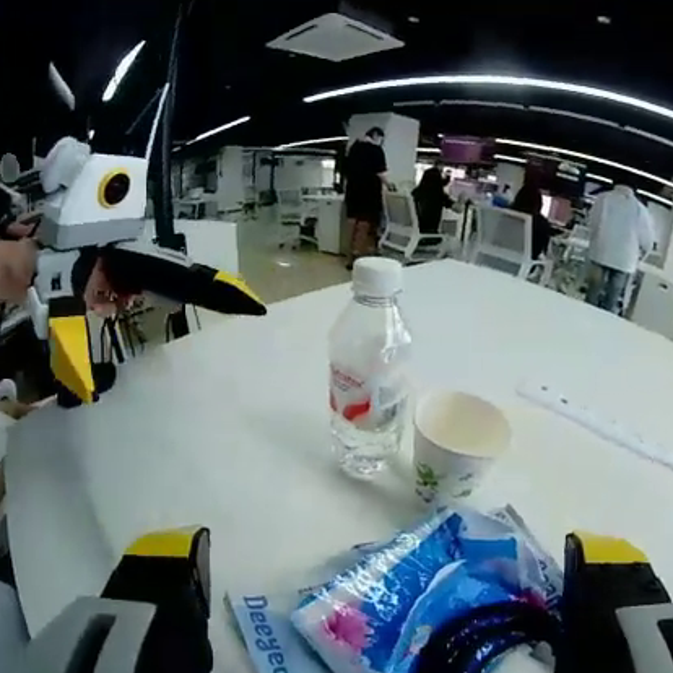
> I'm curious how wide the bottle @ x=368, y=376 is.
From the image, the width of the bottle @ x=368, y=376 is estimated at 5 centimetres.
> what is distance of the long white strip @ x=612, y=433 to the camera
The long white strip @ x=612, y=433 lies at roughly 36 centimetres from the camera.
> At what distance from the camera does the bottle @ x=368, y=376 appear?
Seen from the camera, the bottle @ x=368, y=376 lies at a depth of 22 centimetres.
